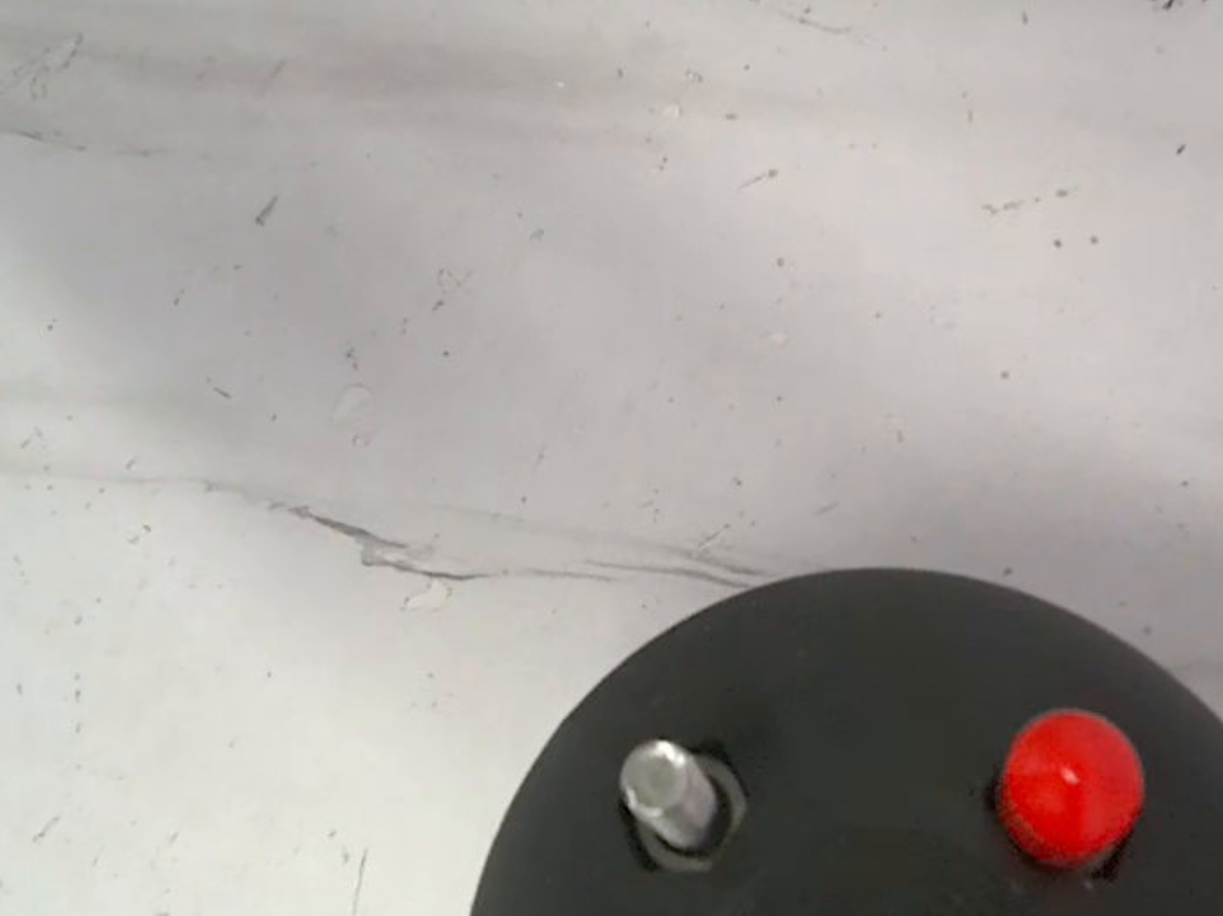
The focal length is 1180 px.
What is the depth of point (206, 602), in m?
0.29
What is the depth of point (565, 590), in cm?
26.5
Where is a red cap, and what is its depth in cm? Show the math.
Pixel: (1067, 801)
Edge pixels: (1016, 841), (1121, 736)
Size in pixels = √((1121 - 1016)² + (841 - 736)²) = 148 px
Real size ≈ 1.4 cm
Depth = focal length × real size / size in pixels = 1180 × 1.4 / 148 = 11.2 cm
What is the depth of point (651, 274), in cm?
28.7
